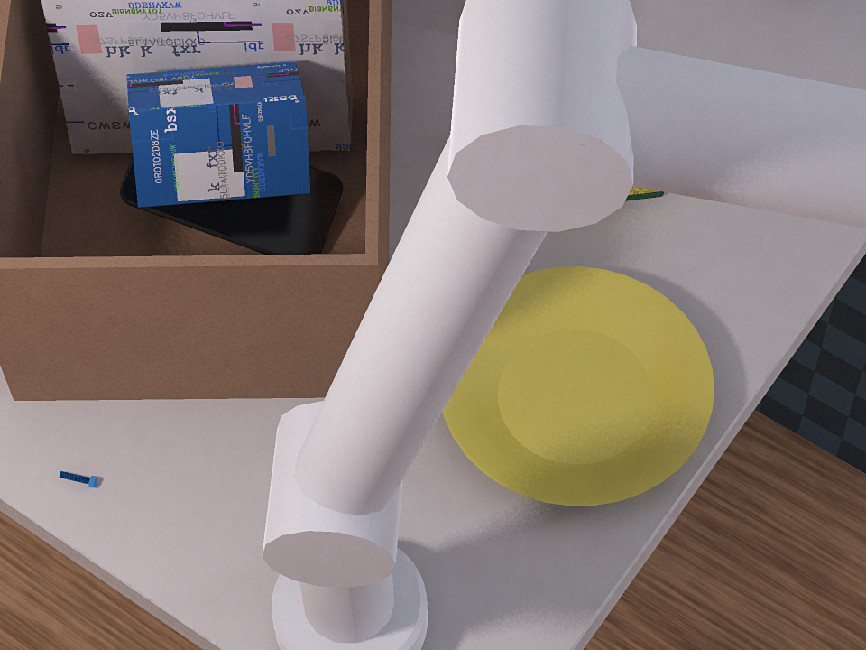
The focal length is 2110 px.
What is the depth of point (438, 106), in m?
1.596
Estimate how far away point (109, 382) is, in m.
1.449
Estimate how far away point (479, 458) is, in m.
1.418
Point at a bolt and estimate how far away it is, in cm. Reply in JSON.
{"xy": [79, 478], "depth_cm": 143.2}
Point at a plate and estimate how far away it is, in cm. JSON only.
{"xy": [584, 389], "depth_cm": 146.3}
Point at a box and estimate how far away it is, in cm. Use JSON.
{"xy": [218, 134], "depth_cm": 142.7}
